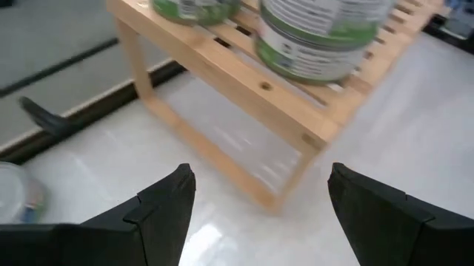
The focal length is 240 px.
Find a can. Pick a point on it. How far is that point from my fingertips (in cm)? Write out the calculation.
Where the fingertips would meet: pixel (261, 177), depth ≈ 11.0 cm
Can: pixel (188, 12), depth ≈ 18.9 cm
Ahead = object depth - fingertip depth = 18.9 - 11.0 = 7.9 cm
Right of the fingertips ≈ -5.0 cm
Down from the fingertips ≈ -11.7 cm
Straight-line distance = √(ahead² + right² + down²) = √(7.9² + (-5.0)² + (-11.7)²) = 15.0 cm
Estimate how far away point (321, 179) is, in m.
0.322
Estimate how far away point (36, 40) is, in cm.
156.5
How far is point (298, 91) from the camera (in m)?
0.175
